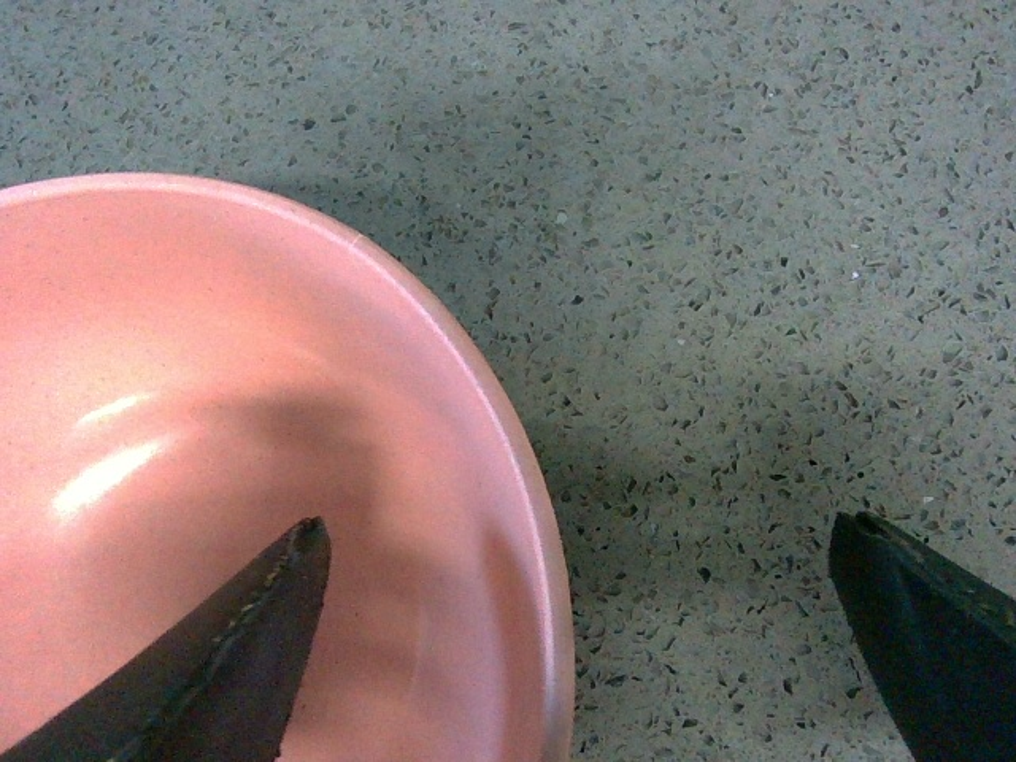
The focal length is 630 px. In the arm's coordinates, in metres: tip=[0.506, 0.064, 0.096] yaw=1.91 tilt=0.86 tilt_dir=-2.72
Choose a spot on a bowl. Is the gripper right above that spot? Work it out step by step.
Bowl: pixel (227, 372)
Where the gripper would land: (558, 530)
Gap right in the picture ≈ -0.068 m
Gap up in the picture ≈ 0.033 m
Picture right, in the arm's axes = (cos(yaw), sin(yaw)) = (cos(1.91), sin(1.91)) = (-0.333, 0.943)
Picture up, in the arm's axes = (-sin(yaw), cos(yaw)) = (-0.943, -0.333)
Move = gap right × picture right + gap up × picture up = -0.068 × (-0.333, 0.943) + 0.033 × (-0.943, -0.333) = (-0.008, -0.075) m
Target = tip + move = (0.506, 0.064) + (-0.008, -0.075) = (0.498, -0.011) m
Distance to move = √((-0.008)² + (-0.075)²) = 0.075 m
Lined up (within 0.02 m)? 0.075 ≥ 0.02, so no
